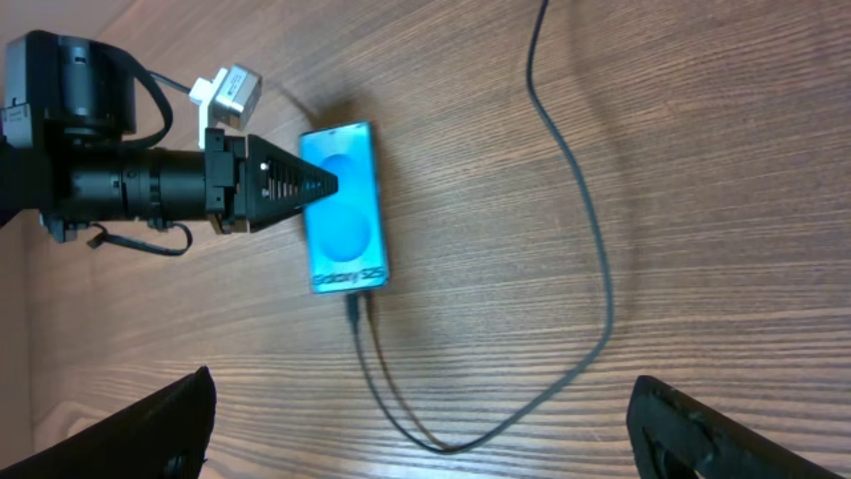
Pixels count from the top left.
<question>Check whether the phone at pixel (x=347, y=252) lies right of the TCP.</question>
<answer>No</answer>
<question>What's the approach-axis offset to the phone from the fingertips? No need to be exact.</question>
<answer>0.26 metres more.</answer>
